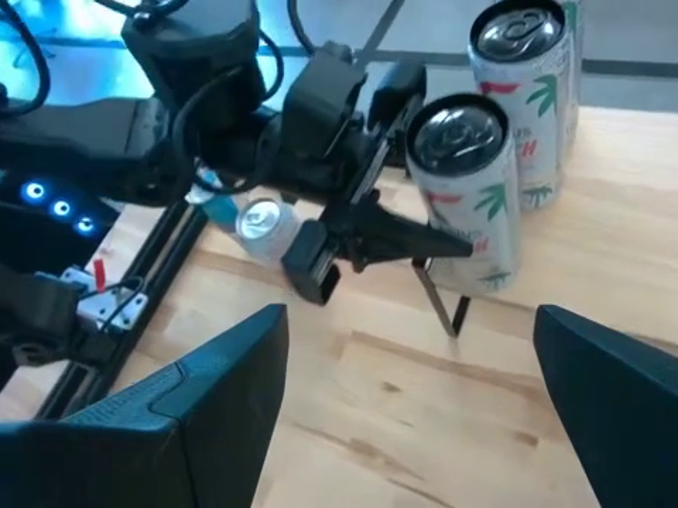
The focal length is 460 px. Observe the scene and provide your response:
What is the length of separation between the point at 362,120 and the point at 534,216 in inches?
6.44

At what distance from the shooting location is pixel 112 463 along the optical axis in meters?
0.046

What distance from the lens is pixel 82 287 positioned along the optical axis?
71.2cm

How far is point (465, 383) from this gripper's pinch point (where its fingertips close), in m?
0.389

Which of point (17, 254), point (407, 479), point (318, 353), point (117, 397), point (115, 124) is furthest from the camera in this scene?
point (17, 254)

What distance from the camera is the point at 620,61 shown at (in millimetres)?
1558

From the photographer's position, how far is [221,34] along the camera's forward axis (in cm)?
25.9

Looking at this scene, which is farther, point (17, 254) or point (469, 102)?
point (17, 254)

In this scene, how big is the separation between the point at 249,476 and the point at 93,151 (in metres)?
0.305

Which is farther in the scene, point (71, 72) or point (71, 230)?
point (71, 72)

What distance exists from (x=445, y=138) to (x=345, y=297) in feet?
1.159

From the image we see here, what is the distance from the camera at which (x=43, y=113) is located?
0.338 metres

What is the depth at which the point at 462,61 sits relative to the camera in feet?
6.223

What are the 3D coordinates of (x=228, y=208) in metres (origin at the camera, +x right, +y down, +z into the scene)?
(-0.130, -0.054, 0.561)

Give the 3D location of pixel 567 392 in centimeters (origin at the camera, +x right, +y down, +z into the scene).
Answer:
(4.6, 2.8, 8.9)

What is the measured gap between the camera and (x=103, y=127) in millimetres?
336

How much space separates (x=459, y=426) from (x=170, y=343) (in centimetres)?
39.9

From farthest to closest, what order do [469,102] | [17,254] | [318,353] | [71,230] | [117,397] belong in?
[71,230] → [17,254] → [318,353] → [469,102] → [117,397]

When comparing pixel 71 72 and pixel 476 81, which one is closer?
pixel 476 81

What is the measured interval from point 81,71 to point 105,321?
10.141 ft

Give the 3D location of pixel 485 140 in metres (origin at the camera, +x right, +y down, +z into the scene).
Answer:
(0.074, -0.057, 0.226)

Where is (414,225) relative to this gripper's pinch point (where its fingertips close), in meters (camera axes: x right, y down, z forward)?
(0.027, -0.036, 0.176)

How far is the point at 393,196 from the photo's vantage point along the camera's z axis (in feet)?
1.995

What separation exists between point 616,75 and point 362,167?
5.479 feet

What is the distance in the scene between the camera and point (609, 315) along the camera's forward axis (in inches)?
11.94

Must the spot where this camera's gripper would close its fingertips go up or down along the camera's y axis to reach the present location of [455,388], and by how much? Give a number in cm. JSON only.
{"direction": "down", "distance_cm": 12.0}

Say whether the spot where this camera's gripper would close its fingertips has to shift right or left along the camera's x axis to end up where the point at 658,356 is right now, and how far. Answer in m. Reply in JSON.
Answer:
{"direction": "right", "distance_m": 0.034}
